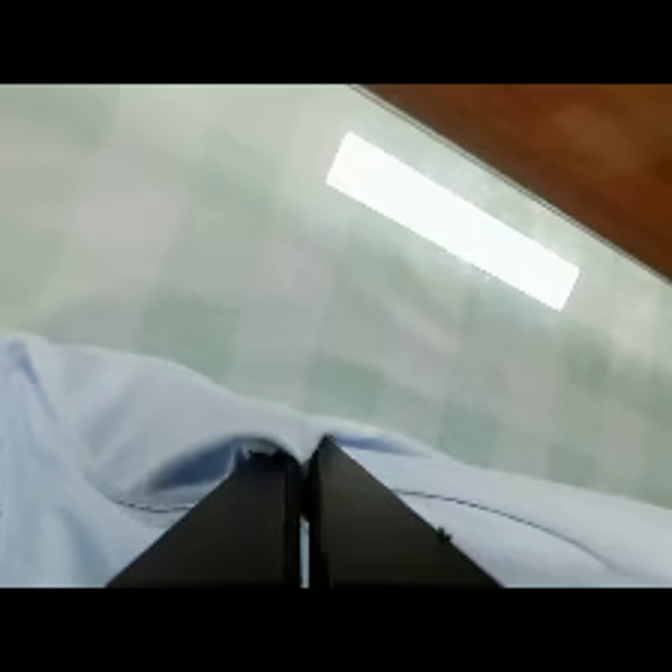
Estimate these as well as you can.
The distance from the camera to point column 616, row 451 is 42.2 centimetres.
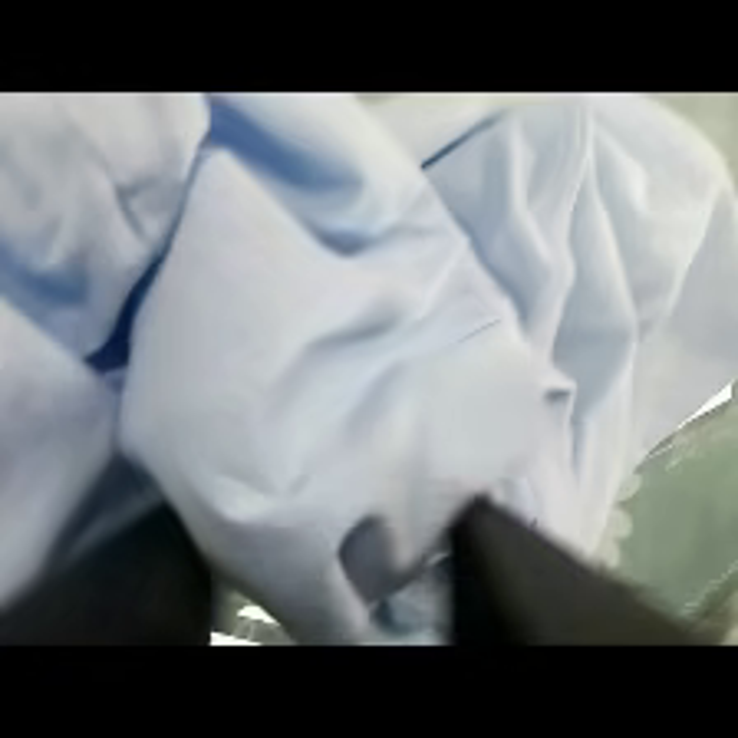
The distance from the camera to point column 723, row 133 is 44.7 centimetres.
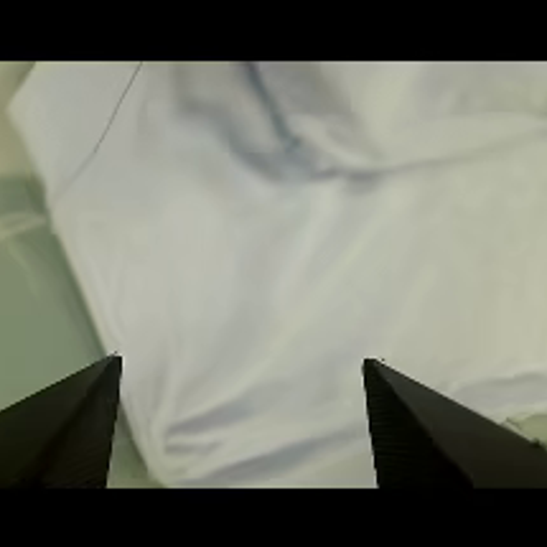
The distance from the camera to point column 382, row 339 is 32.2 centimetres.
